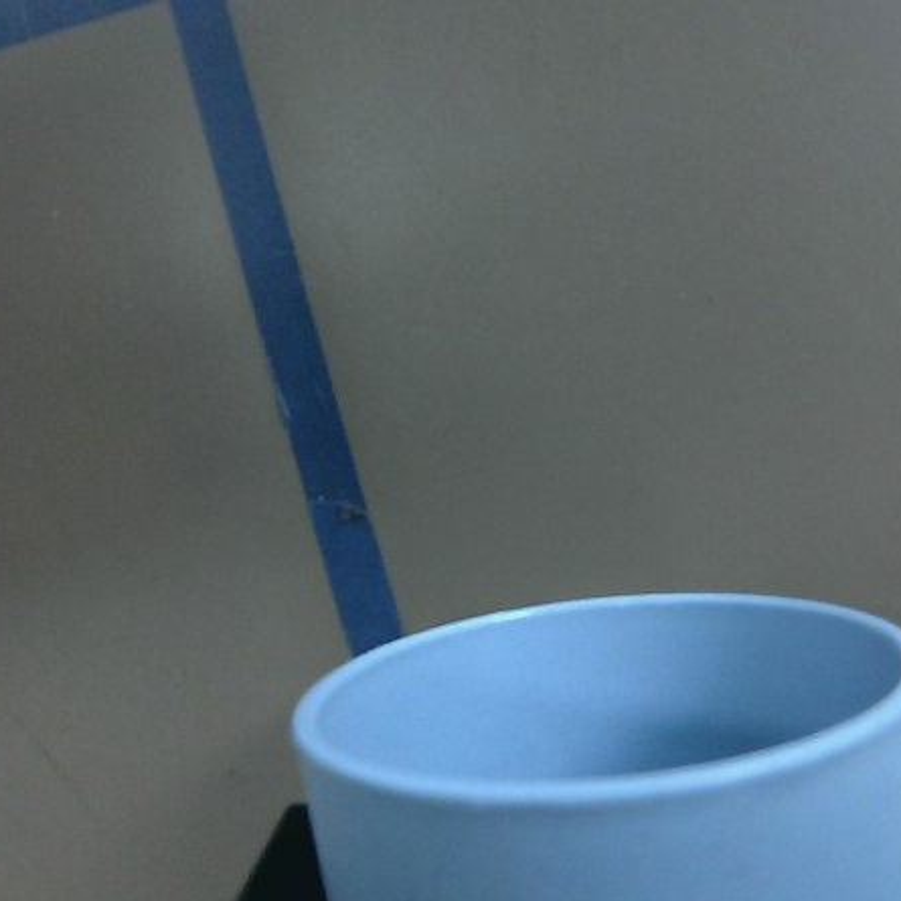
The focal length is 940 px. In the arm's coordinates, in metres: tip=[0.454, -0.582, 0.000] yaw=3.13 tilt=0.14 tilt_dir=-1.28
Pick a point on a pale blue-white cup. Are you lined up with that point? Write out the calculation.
Pale blue-white cup: at (628, 810)
Going straight down, the gripper lands at: (601, 825)
Offset right in the image ≈ 0.002 m
Offset up in the image ≈ 0.023 m
Image right, in the arm's axes = (cos(yaw), sin(yaw)) = (cos(3.13), sin(3.13)) = (-1.000, 0.012)
Image up, in the arm's axes = (-sin(yaw), cos(yaw)) = (-0.012, -1.000)
Move = offset right * image right + offset up * image up = 0.002 * (-1.000, 0.012) + 0.023 * (-0.012, -1.000) = (-0.002, -0.023) m
Goal = tip + move = (0.454, -0.582) + (-0.002, -0.023) = (0.452, -0.605) m
Length of the move = sqrt((-0.002)^2 + (-0.023)^2) = 0.023 m
Lined up (within 0.02 m)? 0.023 >= 0.02, so no
